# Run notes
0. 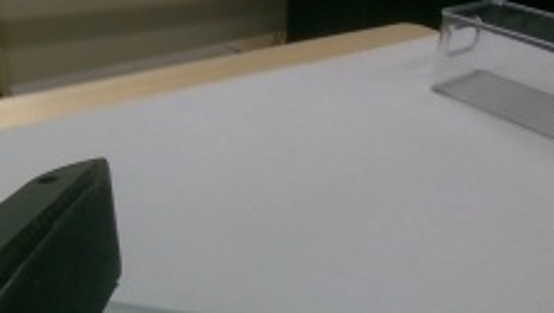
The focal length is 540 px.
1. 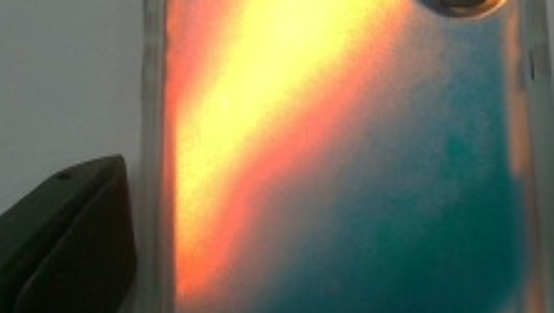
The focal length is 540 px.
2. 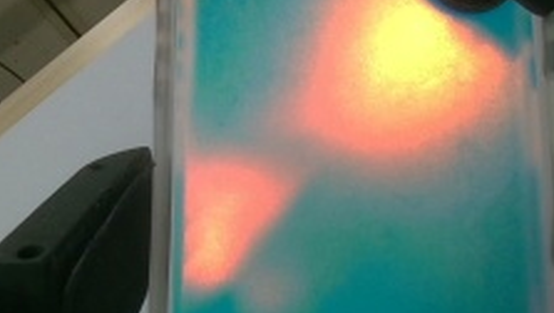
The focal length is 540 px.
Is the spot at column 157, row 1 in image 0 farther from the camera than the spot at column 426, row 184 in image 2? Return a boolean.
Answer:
true
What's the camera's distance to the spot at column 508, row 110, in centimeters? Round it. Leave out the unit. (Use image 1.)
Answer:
11
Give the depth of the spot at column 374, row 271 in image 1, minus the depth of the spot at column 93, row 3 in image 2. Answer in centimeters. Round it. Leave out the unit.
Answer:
-138
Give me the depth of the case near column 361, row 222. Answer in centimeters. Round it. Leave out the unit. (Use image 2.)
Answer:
9
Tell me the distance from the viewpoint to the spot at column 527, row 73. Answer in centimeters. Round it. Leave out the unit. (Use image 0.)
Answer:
41
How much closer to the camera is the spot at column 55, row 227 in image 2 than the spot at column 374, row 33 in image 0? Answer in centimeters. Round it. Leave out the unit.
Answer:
64
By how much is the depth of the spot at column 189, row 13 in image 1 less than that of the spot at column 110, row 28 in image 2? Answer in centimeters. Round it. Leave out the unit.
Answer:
35
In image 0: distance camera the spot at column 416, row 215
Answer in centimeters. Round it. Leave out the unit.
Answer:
32
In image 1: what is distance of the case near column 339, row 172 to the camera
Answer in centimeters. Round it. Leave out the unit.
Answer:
10
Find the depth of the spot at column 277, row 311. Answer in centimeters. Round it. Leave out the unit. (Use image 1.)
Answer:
9
